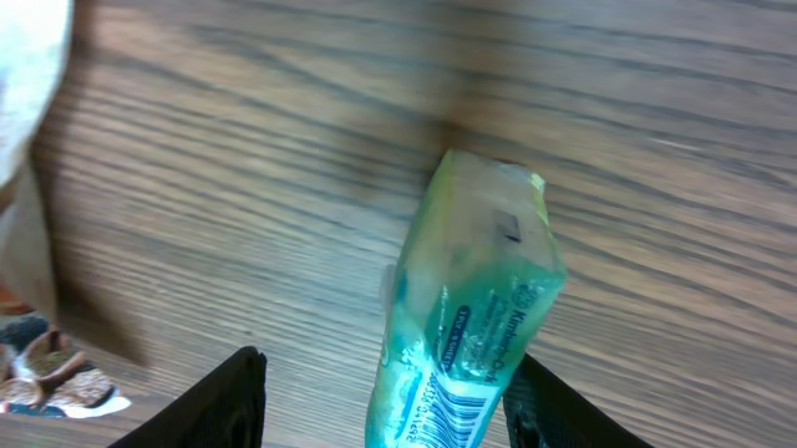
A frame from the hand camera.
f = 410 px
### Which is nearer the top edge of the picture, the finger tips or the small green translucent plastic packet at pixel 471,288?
The small green translucent plastic packet at pixel 471,288.

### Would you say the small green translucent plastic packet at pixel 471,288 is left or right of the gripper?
Right.

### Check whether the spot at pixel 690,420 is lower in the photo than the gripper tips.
Yes.

